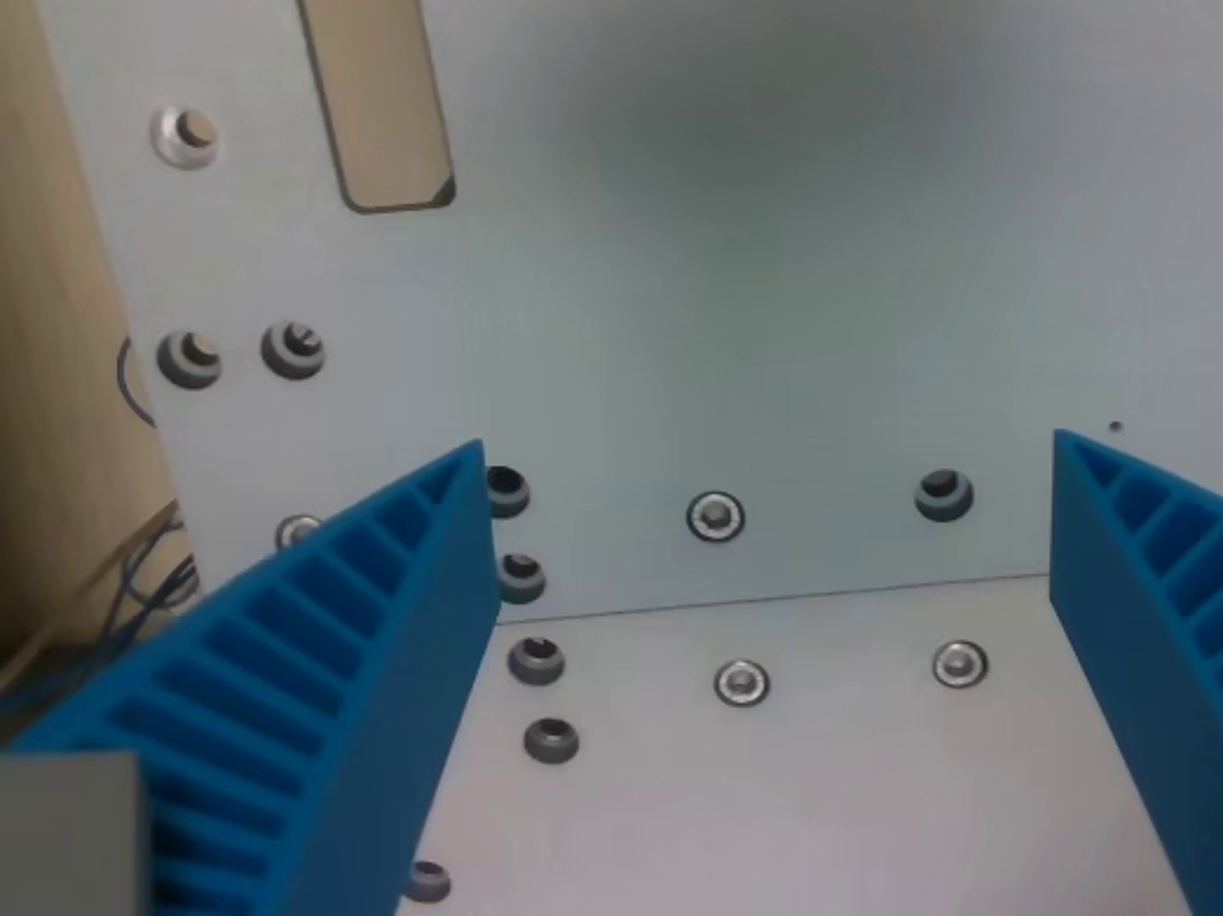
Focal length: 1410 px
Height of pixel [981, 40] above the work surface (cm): 0.0
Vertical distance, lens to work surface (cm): 38.4
